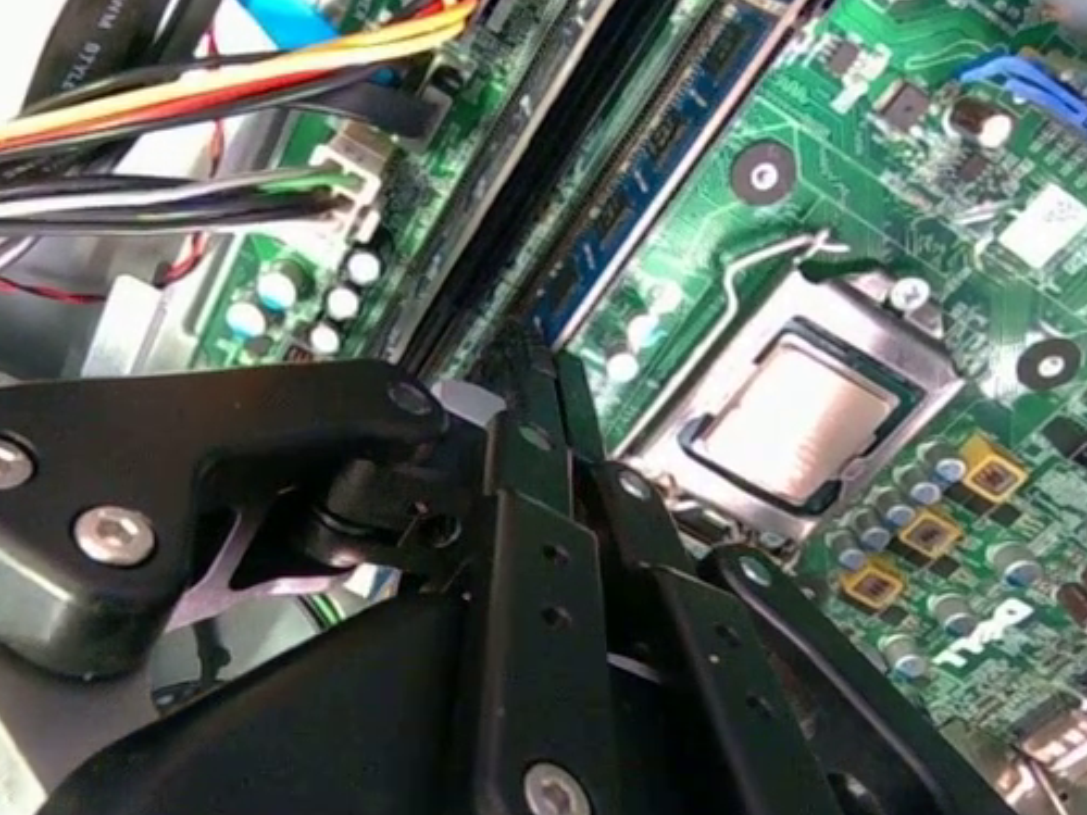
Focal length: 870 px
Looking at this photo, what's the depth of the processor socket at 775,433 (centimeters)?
18.3
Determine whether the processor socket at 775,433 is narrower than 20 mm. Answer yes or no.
no
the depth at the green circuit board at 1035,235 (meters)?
0.162
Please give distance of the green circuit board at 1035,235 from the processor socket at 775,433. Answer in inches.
2.4
